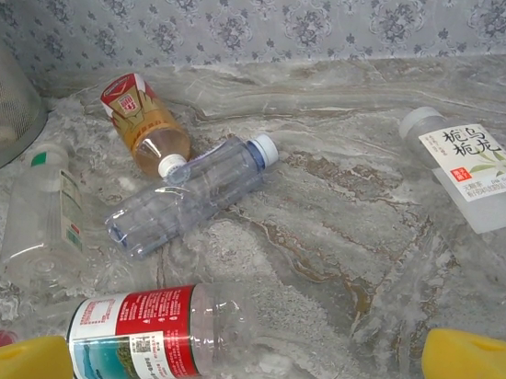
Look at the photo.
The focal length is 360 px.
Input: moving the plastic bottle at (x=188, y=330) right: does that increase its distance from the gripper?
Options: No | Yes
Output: No
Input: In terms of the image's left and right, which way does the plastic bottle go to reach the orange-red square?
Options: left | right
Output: right
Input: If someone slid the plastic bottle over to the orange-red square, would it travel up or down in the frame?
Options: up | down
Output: up
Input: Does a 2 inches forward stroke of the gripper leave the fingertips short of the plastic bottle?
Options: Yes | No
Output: Yes
